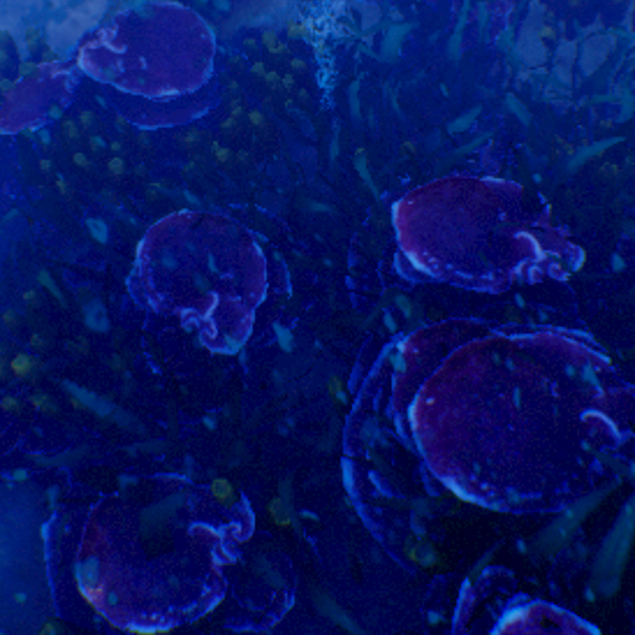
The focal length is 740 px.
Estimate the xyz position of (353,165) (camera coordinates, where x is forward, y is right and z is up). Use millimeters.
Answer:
(5736, 274, 1218)

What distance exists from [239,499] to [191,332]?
113 cm

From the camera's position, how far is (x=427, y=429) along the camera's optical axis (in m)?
3.80

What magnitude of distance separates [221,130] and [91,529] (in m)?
3.23

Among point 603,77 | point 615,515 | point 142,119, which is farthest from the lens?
point 142,119

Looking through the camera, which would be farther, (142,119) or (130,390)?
(142,119)

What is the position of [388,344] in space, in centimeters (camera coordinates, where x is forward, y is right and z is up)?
(469, 42, -12)

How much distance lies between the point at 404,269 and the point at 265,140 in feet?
6.63

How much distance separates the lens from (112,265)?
240 inches

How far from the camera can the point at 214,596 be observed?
14.2 feet

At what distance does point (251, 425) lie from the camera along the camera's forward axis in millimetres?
5299

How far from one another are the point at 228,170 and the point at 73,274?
61.1 inches

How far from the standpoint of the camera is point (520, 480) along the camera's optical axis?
3.63 metres

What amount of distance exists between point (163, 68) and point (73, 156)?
3.61ft

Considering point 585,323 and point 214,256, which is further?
point 214,256

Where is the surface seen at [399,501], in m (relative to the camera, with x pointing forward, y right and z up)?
(3.90, 0.38, -0.84)

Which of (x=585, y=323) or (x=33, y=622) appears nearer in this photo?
(x=585, y=323)

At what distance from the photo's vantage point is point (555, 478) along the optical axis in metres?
3.63

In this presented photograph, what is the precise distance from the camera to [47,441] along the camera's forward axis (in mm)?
5234

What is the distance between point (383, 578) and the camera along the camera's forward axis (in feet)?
14.9

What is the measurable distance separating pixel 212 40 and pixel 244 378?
298cm

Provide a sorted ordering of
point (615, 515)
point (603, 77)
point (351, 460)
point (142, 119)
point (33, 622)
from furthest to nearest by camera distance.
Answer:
point (142, 119), point (603, 77), point (33, 622), point (351, 460), point (615, 515)

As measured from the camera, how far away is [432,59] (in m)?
5.97
